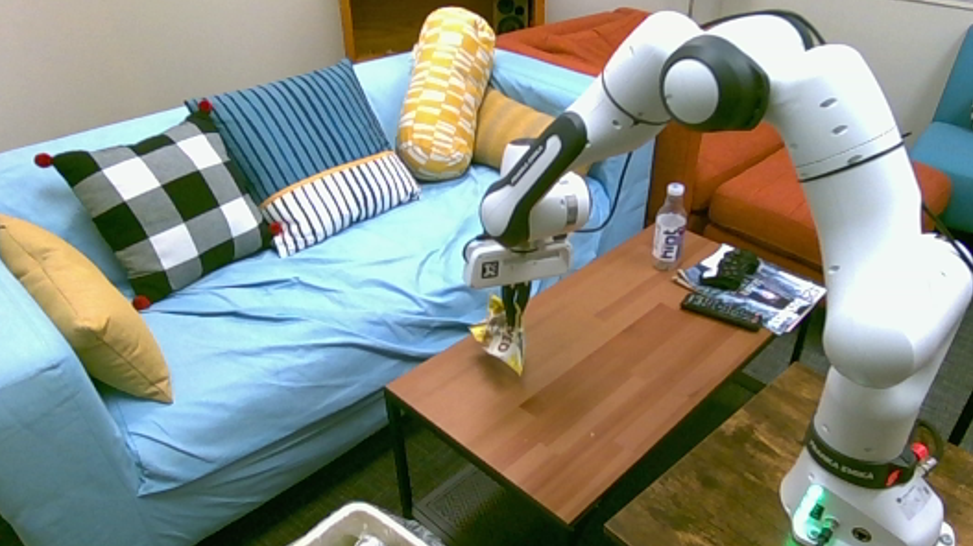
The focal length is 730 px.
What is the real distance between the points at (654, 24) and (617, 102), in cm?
10.4
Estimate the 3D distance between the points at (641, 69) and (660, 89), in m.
0.03
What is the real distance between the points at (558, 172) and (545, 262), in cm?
32.3
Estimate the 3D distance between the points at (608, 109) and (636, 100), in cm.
4.5
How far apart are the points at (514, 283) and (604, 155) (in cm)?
36.8
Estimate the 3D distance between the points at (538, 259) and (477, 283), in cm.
11.9
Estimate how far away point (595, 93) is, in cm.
96.1
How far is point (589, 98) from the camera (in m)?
0.97
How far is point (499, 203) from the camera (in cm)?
108.2
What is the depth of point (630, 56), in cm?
90.3
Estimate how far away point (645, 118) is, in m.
0.93
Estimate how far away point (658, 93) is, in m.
0.90
